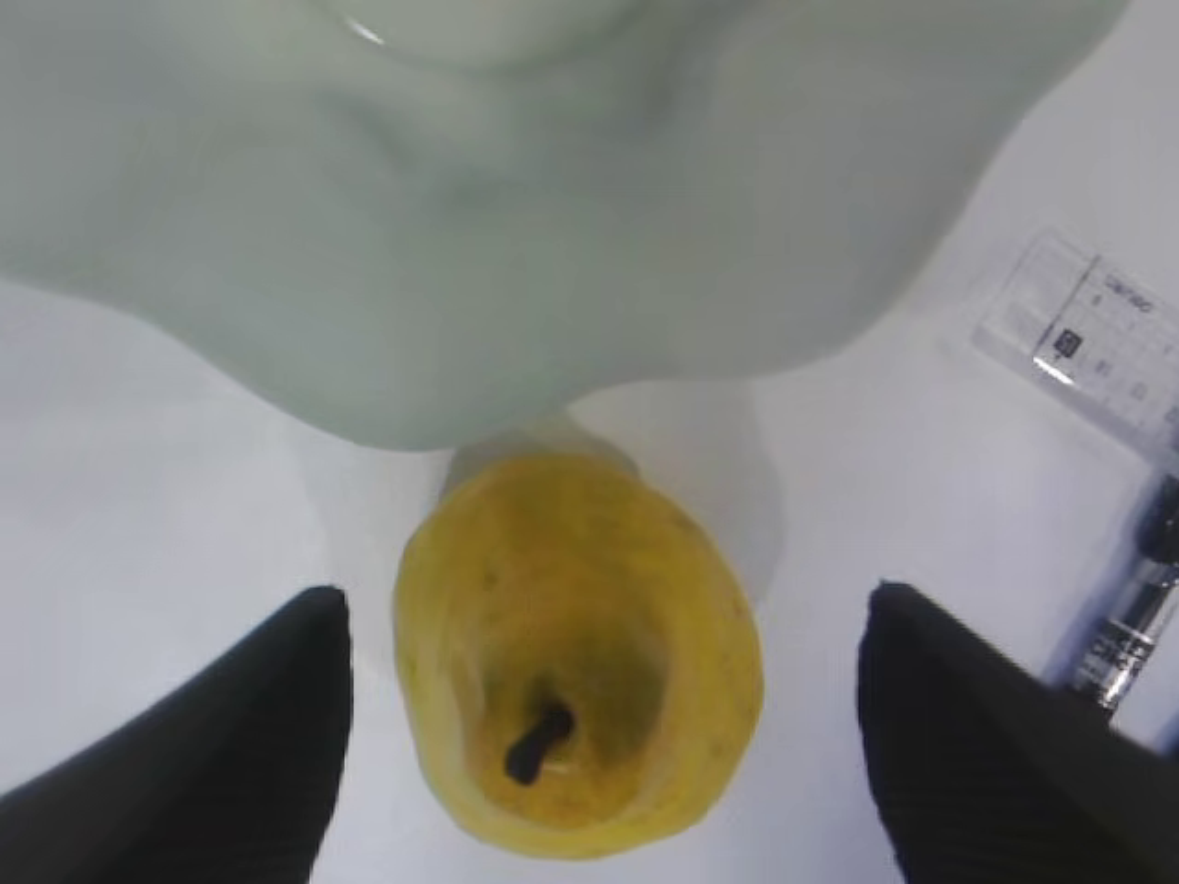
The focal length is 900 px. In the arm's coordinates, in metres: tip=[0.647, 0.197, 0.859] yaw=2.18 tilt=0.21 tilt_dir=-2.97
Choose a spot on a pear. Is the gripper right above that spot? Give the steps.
Pear: at (575, 682)
Going straight down, the gripper lands at: (595, 600)
Gap right in the picture ≈ -0.004 m
Gap up in the picture ≈ -0.007 m
Picture right, in the arm's axes = (cos(yaw), sin(yaw)) = (cos(2.18), sin(2.18)) = (-0.572, 0.820)
Picture up, in the arm's axes = (-sin(yaw), cos(yaw)) = (-0.820, -0.572)
Move = gap right × picture right + gap up × picture up = -0.004 × (-0.572, 0.820) + (-0.007) × (-0.820, -0.572) = (0.008, 0.001) m
Goal = tip + move = (0.647, 0.197) + (0.008, 0.001) = (0.655, 0.198) m
Length of the move = √(0.008² + 0.001²) = 0.008 m
Lined up (within 0.02 m)? 0.008 < 0.02, so yes
